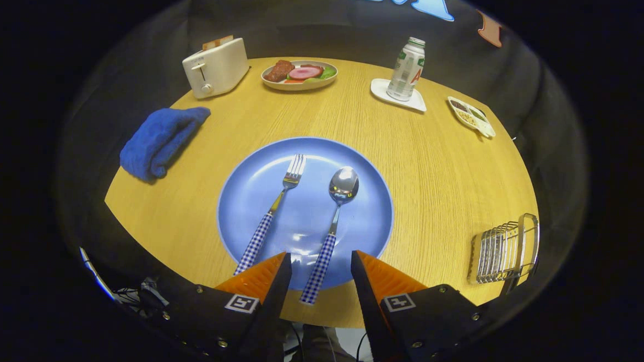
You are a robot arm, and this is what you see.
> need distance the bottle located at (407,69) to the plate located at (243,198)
0.403 m.
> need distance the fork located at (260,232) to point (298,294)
0.090 m.
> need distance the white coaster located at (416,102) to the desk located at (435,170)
0.223 m.
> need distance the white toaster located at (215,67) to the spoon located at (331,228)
0.432 m.
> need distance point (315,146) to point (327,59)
0.497 m.
